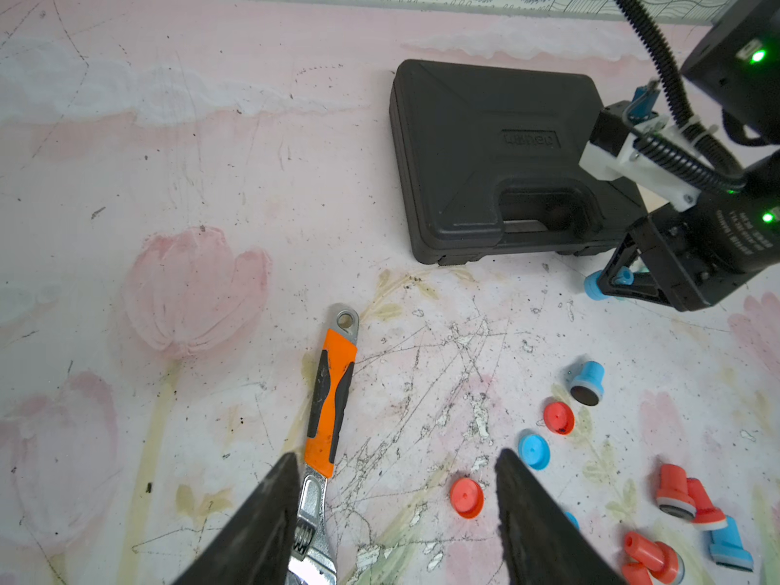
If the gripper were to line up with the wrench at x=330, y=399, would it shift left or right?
Left
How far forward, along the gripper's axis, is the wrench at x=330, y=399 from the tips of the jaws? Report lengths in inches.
5.0 inches
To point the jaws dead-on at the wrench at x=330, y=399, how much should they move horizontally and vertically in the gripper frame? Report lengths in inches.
Left 2.1 inches, then down 4.0 inches
